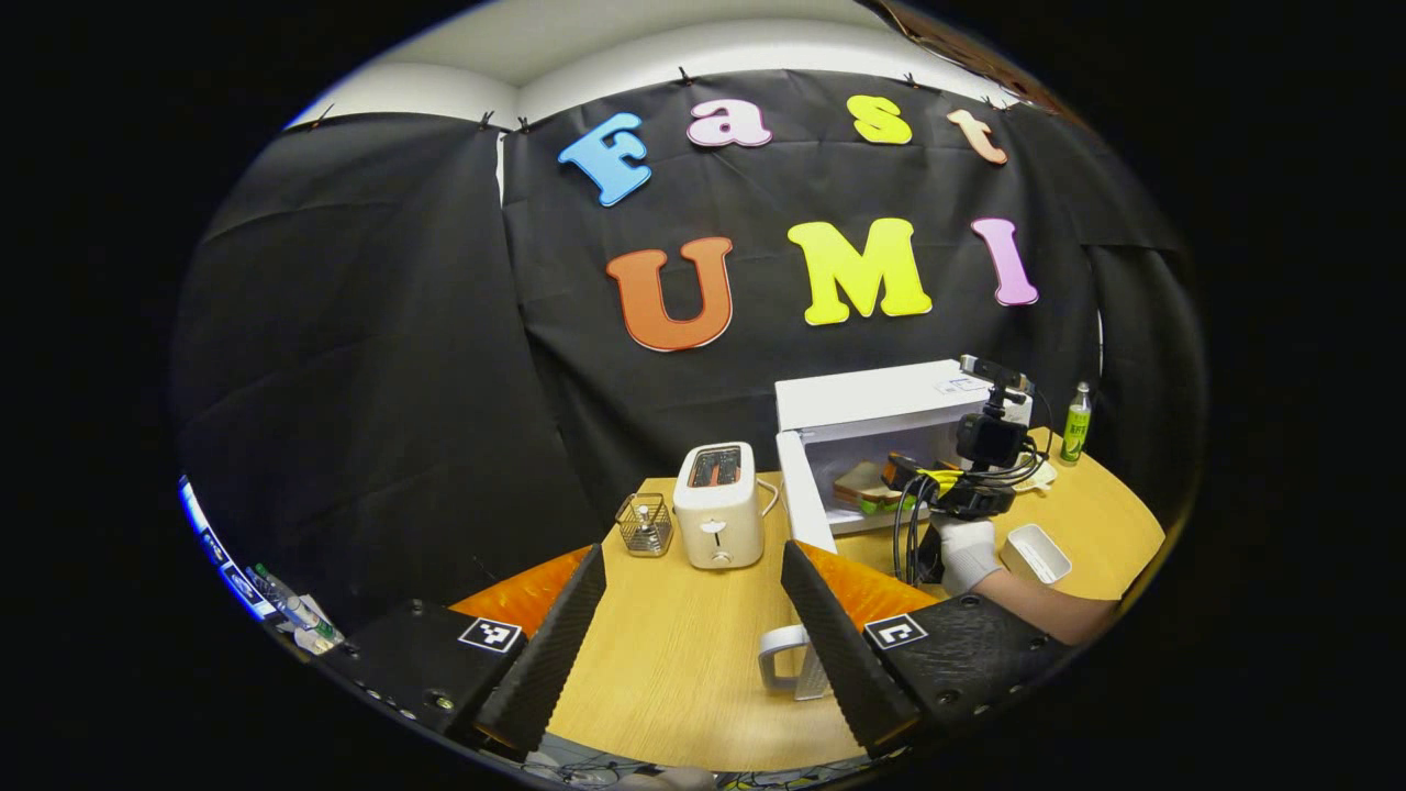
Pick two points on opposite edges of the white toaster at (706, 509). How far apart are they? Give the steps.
Real span ≈ 11.8 cm
Opposite edges: (675, 515), (760, 500)
Apparent span = √((760 − 675)² + (515 − 500)²) = 86 px
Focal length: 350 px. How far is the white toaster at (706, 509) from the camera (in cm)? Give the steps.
Distance = focal length × real span / apparent span = 350 × 11.8 / 86 = 48.0 cm
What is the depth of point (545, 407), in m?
0.813
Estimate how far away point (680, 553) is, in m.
0.547
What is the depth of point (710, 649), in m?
0.334
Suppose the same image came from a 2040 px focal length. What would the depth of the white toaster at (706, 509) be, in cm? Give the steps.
Distance = focal length × real span / apparent span = 2040 × 11.8 / 86 = 279.9 cm
